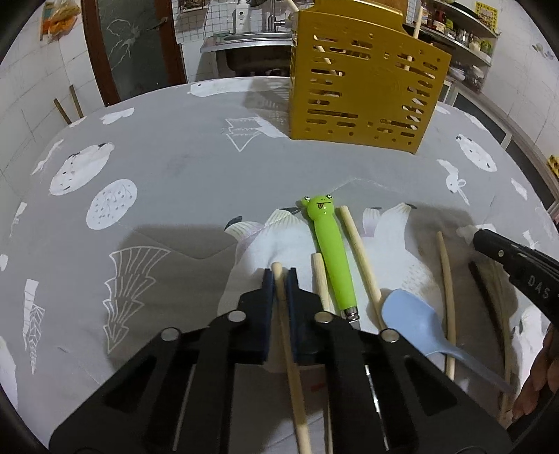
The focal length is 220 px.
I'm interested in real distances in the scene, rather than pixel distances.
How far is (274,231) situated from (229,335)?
84 millimetres

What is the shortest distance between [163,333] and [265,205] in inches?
4.37

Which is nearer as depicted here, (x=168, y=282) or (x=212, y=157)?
(x=168, y=282)

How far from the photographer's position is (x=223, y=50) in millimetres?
680

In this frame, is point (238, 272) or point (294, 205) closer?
point (238, 272)

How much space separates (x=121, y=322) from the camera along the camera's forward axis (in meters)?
0.099

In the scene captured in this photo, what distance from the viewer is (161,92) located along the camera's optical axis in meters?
0.287

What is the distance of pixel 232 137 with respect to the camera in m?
0.202

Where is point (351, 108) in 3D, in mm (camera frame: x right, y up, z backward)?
(68, 107, -174)

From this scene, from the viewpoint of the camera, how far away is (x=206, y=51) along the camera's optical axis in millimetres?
604

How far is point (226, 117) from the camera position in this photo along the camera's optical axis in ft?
0.737

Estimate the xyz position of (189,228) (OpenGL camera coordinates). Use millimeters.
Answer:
(-63, -4, -143)

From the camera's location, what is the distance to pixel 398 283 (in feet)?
0.400

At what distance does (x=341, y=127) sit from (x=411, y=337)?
0.188 metres

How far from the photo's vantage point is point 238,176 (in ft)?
0.562

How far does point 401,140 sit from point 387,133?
2.1 cm

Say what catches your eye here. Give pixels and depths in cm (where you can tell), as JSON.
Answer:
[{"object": "light blue spoon", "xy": [412, 320], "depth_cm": 10.0}, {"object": "wooden chopstick", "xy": [290, 349]}, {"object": "sink", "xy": [251, 39], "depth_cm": 65.2}, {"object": "green frog-handled utensil", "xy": [331, 251], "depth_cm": 12.9}, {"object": "grey cloth", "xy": [182, 157], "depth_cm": 18.5}, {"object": "yellow slotted utensil holder", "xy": [363, 88], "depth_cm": 15.6}]

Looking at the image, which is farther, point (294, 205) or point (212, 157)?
point (212, 157)
